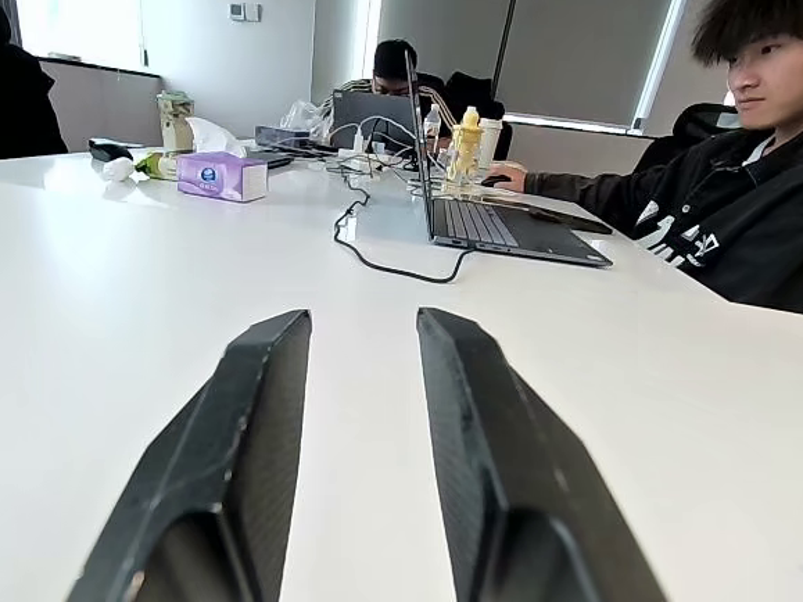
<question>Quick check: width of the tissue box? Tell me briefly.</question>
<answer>Just about 8.2 cm.</answer>
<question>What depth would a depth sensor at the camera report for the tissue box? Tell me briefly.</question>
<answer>About 72.8 cm from the camera.</answer>
